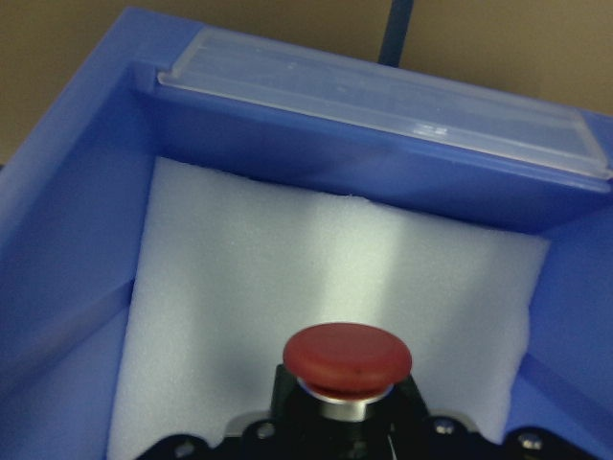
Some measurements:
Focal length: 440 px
By how much, and which way, is the blue bin at pixel (182,90) off to the side of the gripper?
left by 0.053 meters
By how much, and which way, is the white foam at pixel (247,263) off to the side of the gripper?
left by 0.038 meters
The white foam at pixel (247,263): how far in front of the fingers, along the direction the hand points?
approximately 0.033 meters
Measure the gap from the fingertips to the red button at pixel (343,359).
approximately 0.035 meters
